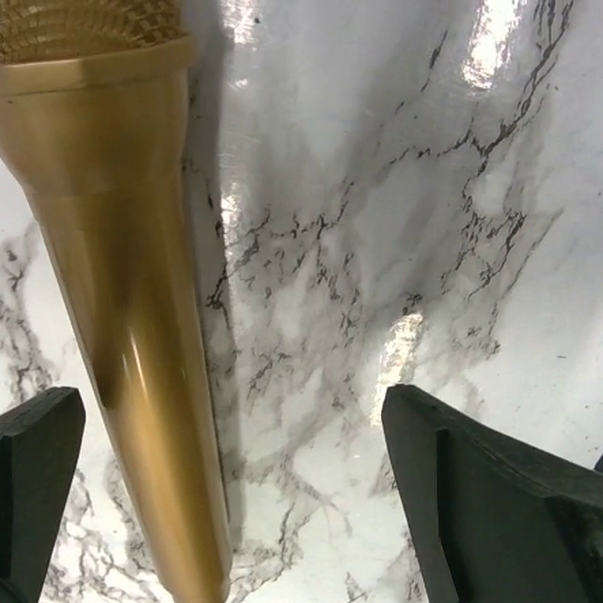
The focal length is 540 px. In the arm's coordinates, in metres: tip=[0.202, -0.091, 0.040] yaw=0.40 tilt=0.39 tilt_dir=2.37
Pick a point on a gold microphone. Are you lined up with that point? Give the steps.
Gold microphone: at (76, 82)
Where the gripper would land: (249, 345)
Error right in the image ~ -0.026 m
Error up in the image ~ 0.082 m
Image right, in the arm's axes = (cos(yaw), sin(yaw)) = (cos(0.40), sin(0.40)) = (0.921, 0.389)
Image up, in the arm's axes = (-sin(yaw), cos(yaw)) = (-0.389, 0.921)
Move = error right * image right + error up * image up = -0.026 * (0.921, 0.389) + 0.082 * (-0.389, 0.921) = (-0.056, 0.065) m
Goal = tip + move = (0.202, -0.091) + (-0.056, 0.065) = (0.146, -0.026) m
Distance to move = sqrt((-0.056)**2 + 0.065**2) = 0.086 m
Lined up (within 0.02 m)? 0.086 >= 0.02, so no
